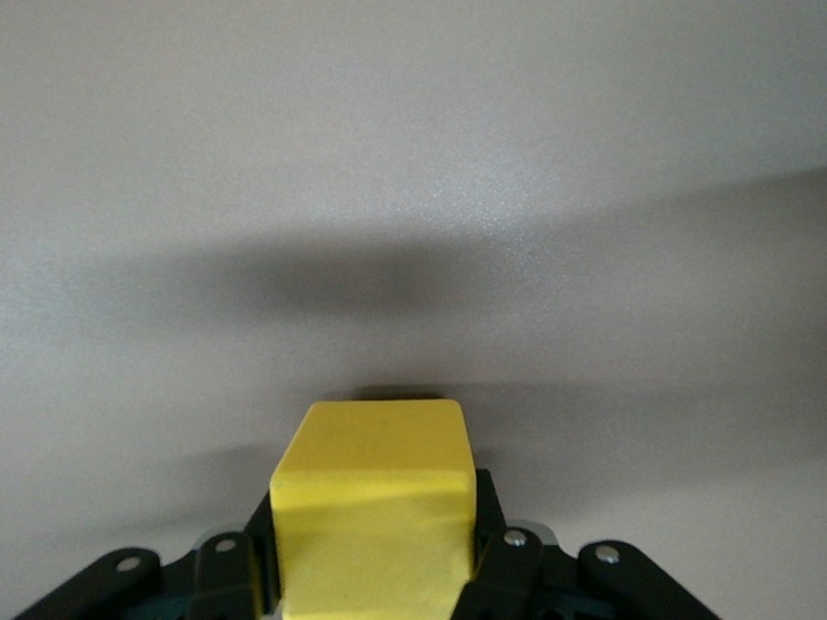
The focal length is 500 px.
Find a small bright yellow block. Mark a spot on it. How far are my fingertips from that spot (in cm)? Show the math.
Where the fingertips would meet: pixel (383, 494), depth ≈ 16.4 cm
Small bright yellow block: pixel (375, 483), depth ≈ 12.1 cm
Ahead = object depth - fingertip depth = 12.1 - 16.4 = -4.3 cm
Right of the fingertips ≈ 0.1 cm
Down from the fingertips ≈ -1.8 cm
Total distance = √(ahead² + right² + down²) = √((-4.3)² + 0.1² + (-1.8)²) = 4.7 cm
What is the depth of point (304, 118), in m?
0.166
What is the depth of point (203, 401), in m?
0.174
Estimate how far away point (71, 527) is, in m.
0.179
